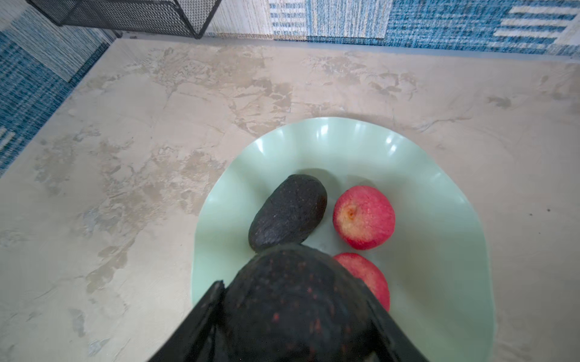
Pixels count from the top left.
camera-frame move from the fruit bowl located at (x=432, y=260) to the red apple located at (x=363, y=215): 5.0 cm left, 3.2 cm up and 1.4 cm forward
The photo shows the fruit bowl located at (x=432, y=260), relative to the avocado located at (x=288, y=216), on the right.
